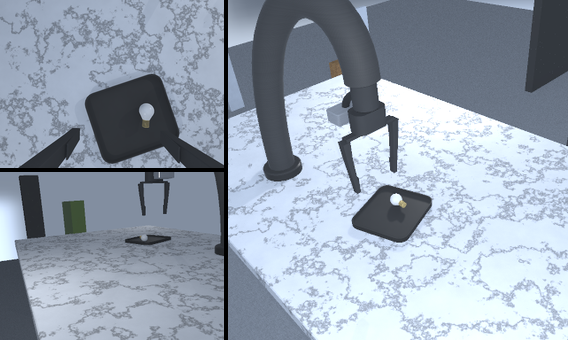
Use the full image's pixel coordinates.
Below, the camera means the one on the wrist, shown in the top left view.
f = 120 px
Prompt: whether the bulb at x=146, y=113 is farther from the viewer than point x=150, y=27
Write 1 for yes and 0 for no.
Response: 0

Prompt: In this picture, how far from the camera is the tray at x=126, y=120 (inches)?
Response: around 8.2 in

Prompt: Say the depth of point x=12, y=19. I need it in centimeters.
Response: around 21.4 cm

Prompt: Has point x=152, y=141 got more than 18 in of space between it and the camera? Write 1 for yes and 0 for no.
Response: 0

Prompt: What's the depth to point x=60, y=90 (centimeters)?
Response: around 21.2 cm

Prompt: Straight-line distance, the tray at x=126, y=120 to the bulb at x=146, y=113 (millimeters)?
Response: around 40 mm

